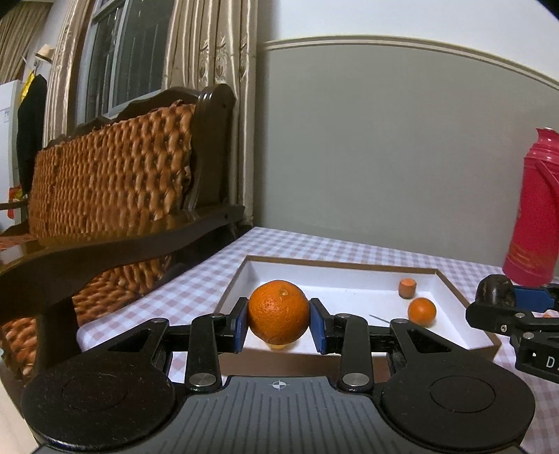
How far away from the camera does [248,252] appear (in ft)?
1.822

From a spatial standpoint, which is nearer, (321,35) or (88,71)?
(321,35)

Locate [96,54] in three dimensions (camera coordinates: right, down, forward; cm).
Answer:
(-131.6, -133.8, 115.0)

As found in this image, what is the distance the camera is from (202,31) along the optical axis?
58.7 centimetres

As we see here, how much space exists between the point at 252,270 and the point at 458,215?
1.755 ft

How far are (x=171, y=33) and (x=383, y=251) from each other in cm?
94.7

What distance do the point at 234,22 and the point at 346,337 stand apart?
84.6 centimetres

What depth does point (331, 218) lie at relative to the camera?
701mm

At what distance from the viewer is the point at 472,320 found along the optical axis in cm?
14.2

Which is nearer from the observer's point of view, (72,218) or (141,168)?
(141,168)

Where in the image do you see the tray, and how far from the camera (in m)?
(461, 306), 0.299 m

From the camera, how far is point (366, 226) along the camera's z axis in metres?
0.667

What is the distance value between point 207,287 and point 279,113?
52.2cm

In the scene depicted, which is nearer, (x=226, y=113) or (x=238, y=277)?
(x=238, y=277)

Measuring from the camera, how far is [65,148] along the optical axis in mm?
906

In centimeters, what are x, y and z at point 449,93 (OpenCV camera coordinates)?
(43.0, -37.1, 47.4)

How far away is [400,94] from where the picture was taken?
0.531 m

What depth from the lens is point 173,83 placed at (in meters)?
0.672

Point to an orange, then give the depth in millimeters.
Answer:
(278, 311), 129 millimeters
